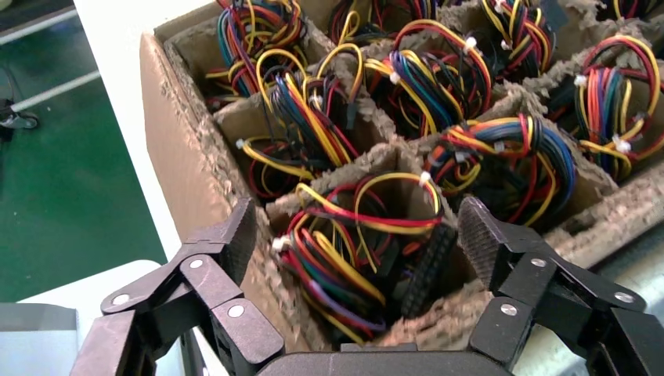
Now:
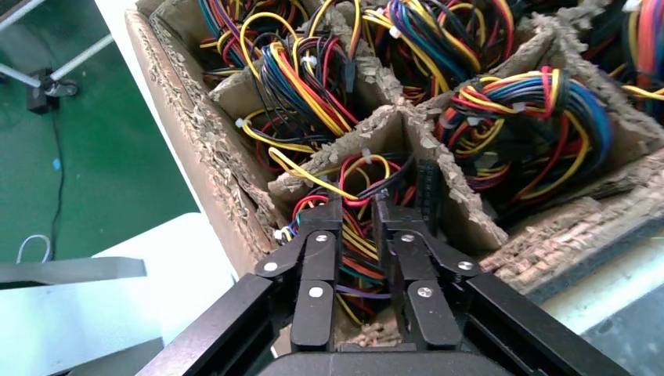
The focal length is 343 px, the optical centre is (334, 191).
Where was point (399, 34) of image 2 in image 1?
[398, 80]
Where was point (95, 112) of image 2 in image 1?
[52, 148]
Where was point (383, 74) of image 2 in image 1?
[378, 114]
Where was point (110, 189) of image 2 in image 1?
[51, 230]
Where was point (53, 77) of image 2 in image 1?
[13, 108]
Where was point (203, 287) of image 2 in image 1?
hidden
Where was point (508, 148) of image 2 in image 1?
[482, 193]
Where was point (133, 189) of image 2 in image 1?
[78, 232]
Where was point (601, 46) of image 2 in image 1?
[557, 113]
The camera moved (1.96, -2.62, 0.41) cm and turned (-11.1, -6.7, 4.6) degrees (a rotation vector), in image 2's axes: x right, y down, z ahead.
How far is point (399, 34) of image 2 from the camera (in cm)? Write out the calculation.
Same point in image 1: (398, 80)
Lens distortion: small
Without the rotation = (398, 80) rotated by (11.1, 6.7, -4.6) degrees = (435, -11)
Parallax in y = -11 - 34 = -45 px
Pixels from centre = -11 - 191 = -202 px
Depth = (focal length * move down - pixels from centre * move ahead) / parallax = (343 * (-2.62) - (-202) * 0.41) / (-45) = (-898.66 - (-82.82)) / (-45) = -815.84 / (-45) = 18.1 cm
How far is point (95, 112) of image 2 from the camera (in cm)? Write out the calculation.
Same point in image 1: (52, 148)
Lens distortion: small
Without the rotation = (52, 148) rotated by (11.1, 6.7, -4.6) degrees = (100, 105)
Parallax in y = 105 - 112 = -7 px, too small to triangulate
Estimated depth ~ 149.2 cm
